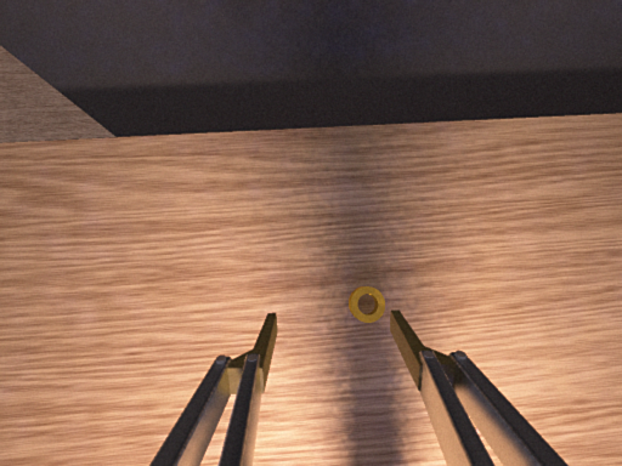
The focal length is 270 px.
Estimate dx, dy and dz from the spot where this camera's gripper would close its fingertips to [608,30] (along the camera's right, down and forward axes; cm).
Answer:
(60.6, -48.0, 39.4)

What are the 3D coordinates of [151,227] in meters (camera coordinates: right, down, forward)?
(-0.263, -0.009, 0.449)

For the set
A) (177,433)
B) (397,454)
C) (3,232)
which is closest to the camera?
(177,433)

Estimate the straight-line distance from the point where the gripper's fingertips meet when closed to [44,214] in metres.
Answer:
0.533

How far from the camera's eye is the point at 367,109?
0.775 m

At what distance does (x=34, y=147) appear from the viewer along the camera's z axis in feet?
1.530

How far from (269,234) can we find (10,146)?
0.468m

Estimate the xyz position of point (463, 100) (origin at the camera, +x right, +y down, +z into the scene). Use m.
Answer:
(0.427, -0.373, 0.764)

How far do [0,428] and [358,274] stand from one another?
0.565 m

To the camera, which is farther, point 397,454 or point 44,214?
point 44,214

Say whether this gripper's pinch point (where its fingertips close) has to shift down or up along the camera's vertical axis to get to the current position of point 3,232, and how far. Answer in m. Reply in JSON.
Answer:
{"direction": "up", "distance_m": 0.058}

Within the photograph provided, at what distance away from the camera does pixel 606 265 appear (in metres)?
0.465

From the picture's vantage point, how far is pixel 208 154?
475 millimetres

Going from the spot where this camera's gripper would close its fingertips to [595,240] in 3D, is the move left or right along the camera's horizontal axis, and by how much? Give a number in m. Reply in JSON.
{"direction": "right", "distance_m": 0.479}

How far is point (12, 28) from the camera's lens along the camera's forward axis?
0.472 m

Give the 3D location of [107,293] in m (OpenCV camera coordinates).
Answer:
(-0.319, 0.094, 0.428)

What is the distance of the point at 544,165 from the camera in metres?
0.495

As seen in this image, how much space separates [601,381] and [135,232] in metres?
0.783

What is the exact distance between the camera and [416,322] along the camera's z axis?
437mm

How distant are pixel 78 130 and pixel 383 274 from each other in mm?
1624

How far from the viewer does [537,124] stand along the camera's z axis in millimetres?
510

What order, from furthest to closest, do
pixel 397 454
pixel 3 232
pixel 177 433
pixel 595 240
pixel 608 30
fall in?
pixel 608 30 → pixel 595 240 → pixel 3 232 → pixel 397 454 → pixel 177 433

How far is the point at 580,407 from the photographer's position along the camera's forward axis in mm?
422

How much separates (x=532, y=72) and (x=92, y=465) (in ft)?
3.804

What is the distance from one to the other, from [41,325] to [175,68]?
534 mm

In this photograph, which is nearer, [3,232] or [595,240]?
[3,232]
